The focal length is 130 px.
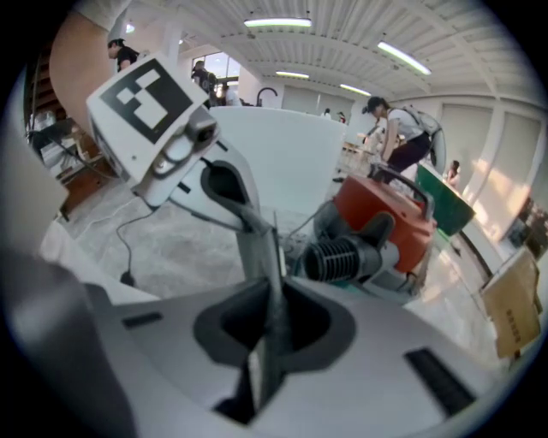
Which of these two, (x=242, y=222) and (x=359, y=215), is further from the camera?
(x=359, y=215)

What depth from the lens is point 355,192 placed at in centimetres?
19.4

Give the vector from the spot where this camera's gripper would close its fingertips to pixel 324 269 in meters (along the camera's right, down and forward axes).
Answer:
(0.057, 0.005, 0.020)

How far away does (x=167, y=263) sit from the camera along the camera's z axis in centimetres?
46.1

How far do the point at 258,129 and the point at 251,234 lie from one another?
0.648 metres

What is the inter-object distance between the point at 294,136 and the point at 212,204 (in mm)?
634

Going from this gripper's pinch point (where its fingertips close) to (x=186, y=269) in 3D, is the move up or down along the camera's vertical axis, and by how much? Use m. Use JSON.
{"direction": "down", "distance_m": 0.182}

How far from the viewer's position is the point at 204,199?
0.386ft

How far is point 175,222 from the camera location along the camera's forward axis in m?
0.651

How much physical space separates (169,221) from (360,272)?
91.0 centimetres

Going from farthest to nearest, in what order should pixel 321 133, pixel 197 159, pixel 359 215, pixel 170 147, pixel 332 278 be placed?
pixel 321 133
pixel 359 215
pixel 332 278
pixel 197 159
pixel 170 147

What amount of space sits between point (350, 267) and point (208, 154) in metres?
0.202

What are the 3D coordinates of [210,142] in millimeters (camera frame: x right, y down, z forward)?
(-70, -76, 115)

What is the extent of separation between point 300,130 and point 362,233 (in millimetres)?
618

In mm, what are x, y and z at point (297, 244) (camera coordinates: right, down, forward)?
(103, 145, 628)

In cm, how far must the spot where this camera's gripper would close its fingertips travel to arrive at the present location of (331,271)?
7.1

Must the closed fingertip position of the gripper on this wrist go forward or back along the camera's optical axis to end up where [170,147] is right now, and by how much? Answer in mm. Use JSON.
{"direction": "back", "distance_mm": 21}

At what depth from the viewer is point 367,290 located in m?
0.163

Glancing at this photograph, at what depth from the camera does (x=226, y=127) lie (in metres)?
0.596

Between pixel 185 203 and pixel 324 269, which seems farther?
pixel 324 269

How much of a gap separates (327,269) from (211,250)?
0.573m

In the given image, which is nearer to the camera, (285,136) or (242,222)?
(242,222)

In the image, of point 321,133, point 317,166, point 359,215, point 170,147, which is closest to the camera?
point 170,147

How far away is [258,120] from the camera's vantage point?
56.6 cm

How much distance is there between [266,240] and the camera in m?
0.132

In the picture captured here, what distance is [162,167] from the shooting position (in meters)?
0.085

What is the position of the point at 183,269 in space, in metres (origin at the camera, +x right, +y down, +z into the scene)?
(-0.402, 0.236, 0.459)
